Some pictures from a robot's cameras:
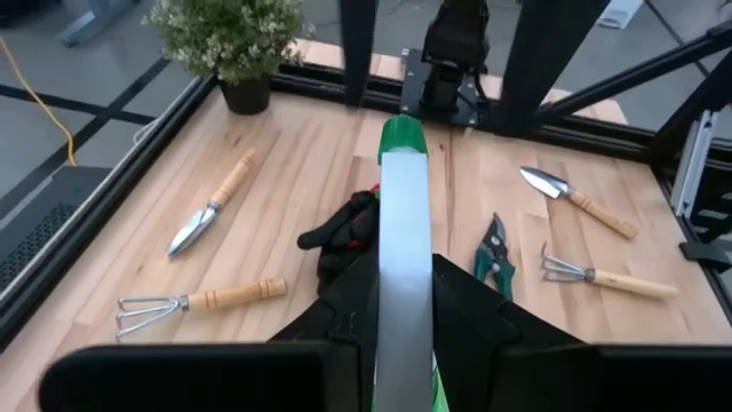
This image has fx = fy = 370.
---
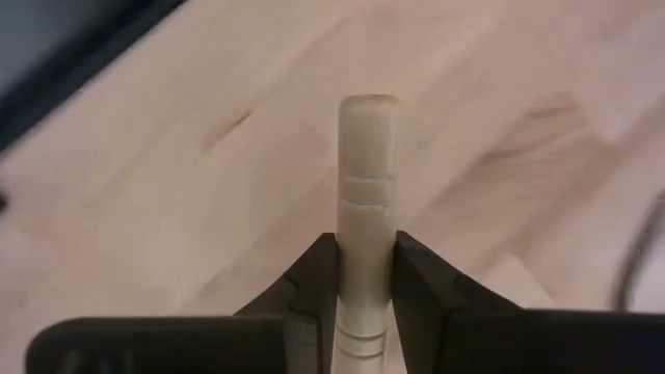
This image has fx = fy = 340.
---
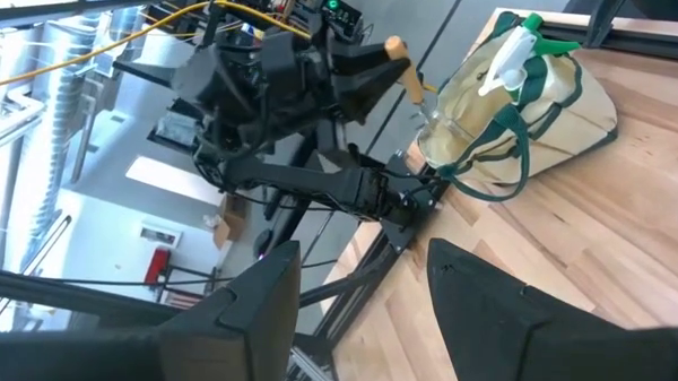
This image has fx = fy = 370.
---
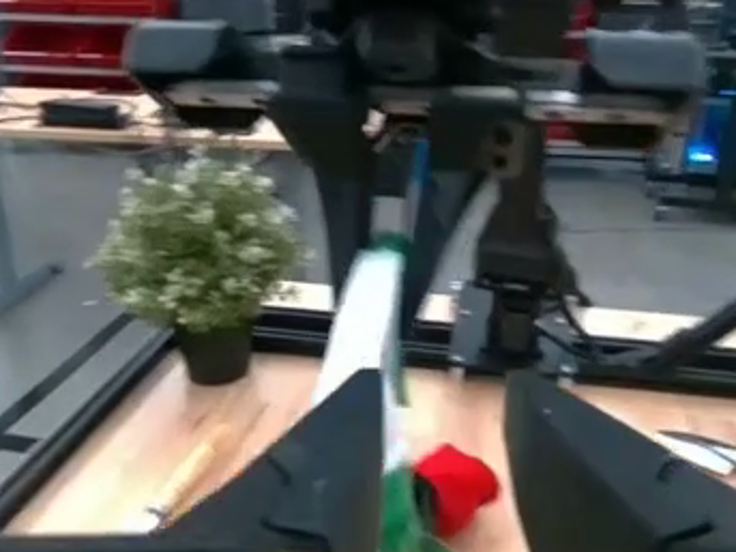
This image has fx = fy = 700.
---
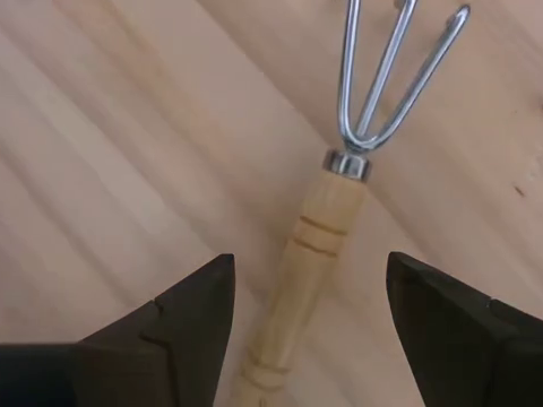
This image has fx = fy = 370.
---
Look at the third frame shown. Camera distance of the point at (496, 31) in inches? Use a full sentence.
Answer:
The camera is separated from the point at (496, 31) by 17.8 inches.
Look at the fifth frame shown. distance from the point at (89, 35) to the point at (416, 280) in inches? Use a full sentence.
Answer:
The segment joining the point at (89, 35) and the point at (416, 280) has a length of 5.3 inches.
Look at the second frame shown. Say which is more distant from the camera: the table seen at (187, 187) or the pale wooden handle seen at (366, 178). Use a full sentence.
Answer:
In terms of distance to the camera, between the table seen at (187, 187) and the pale wooden handle seen at (366, 178) the larger belongs to the table.
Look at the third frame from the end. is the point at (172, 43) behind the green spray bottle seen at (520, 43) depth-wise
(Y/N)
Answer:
Y
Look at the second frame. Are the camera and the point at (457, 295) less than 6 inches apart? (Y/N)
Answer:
Y
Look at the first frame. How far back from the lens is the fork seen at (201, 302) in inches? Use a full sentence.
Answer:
The depth at the fork seen at (201, 302) is 13.7 inches.
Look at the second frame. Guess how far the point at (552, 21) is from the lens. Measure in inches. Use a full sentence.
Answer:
Relative to the camera, the point at (552, 21) sits at a depth of 6.9 inches.
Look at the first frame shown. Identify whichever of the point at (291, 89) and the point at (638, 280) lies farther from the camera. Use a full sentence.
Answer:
Of the point at (291, 89) and the point at (638, 280), the more remote from the camera is the point at (291, 89).
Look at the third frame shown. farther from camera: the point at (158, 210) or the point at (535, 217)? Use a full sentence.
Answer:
Of the pair the point at (158, 210) and the point at (535, 217), the one farther out is the point at (158, 210).
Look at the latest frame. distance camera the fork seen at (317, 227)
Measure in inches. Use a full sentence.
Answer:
Seen from the camera, the fork seen at (317, 227) lies at a depth of 4.4 inches.
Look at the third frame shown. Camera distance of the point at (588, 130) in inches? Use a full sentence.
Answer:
The point at (588, 130) has a depth from the camera of 16.3 inches.
